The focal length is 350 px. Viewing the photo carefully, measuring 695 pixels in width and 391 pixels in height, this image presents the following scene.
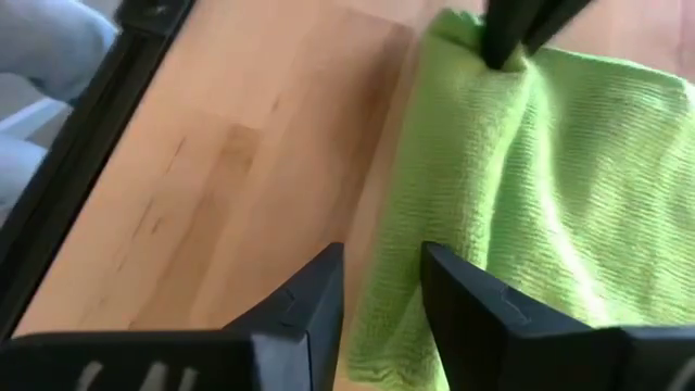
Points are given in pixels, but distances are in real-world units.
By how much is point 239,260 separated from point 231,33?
0.093m

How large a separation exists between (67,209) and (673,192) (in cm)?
22.2

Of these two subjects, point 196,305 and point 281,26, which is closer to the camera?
point 196,305

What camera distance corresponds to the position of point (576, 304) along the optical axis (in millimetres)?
113

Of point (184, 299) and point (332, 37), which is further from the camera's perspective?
point (332, 37)

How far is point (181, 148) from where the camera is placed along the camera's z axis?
0.130 metres

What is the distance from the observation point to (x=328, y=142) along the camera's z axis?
0.445ft

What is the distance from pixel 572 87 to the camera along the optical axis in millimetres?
141

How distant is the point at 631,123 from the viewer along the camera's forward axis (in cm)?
13.6

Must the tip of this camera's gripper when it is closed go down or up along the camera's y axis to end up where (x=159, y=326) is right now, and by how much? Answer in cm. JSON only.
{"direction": "down", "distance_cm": 2.4}

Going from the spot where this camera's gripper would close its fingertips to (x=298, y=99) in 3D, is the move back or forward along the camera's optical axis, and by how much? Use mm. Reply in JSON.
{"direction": "forward", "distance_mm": 30}

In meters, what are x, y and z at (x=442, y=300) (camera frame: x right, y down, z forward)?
(0.022, 0.025, 0.086)

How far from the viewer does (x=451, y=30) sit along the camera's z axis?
13.3cm

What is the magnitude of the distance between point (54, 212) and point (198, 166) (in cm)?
5.0

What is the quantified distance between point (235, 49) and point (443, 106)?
0.285ft

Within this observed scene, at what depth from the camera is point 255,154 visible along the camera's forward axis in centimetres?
13.2

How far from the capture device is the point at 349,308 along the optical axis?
0.120m

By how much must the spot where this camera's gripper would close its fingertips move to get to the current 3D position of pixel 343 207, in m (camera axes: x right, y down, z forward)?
(-0.013, -0.014, 0.020)

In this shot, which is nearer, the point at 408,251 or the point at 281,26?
the point at 408,251

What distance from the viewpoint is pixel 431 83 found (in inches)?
5.04

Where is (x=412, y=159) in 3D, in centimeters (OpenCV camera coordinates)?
(2.1, -1.3, 12.1)

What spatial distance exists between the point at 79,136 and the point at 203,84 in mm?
48

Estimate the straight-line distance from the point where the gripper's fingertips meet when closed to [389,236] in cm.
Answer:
0.8

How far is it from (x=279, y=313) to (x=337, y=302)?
2.3 centimetres

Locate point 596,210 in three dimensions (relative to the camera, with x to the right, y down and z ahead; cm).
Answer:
(9.1, 0.5, 12.9)
